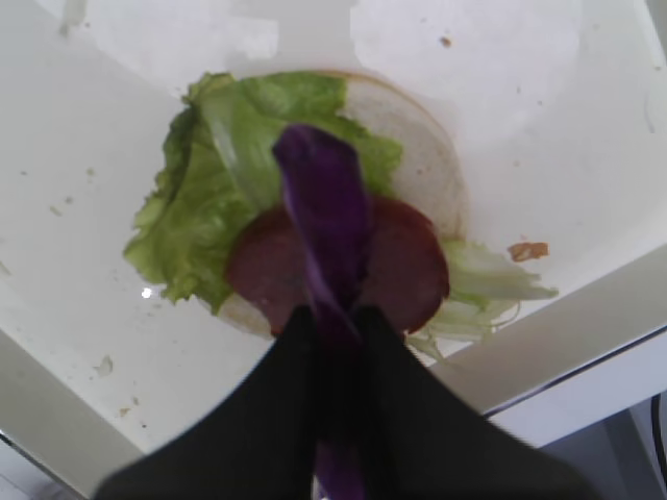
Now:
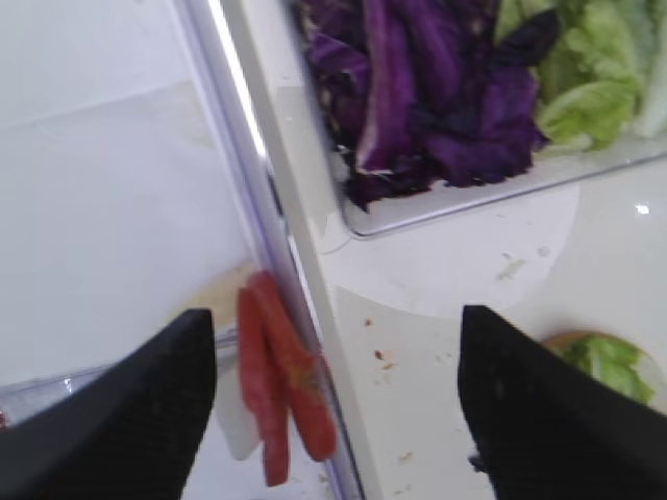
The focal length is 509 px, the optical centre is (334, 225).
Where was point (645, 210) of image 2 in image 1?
out of view
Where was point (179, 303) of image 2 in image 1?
out of view
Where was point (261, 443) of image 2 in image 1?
out of view
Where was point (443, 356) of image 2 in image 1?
[64, 205]
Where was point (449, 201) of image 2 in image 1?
out of view
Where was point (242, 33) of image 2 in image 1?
out of view
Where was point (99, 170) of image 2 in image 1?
out of view
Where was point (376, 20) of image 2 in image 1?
out of view
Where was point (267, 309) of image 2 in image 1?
out of view
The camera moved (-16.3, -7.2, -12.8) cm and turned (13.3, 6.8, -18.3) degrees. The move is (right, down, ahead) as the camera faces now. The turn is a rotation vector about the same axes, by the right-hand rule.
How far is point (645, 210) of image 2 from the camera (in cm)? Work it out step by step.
Match in image 1: out of view, so can't triangulate
Depth ≈ 26.8 cm
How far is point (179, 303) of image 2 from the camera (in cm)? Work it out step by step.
Match in image 1: out of view, so can't triangulate
Depth ≈ 26.8 cm
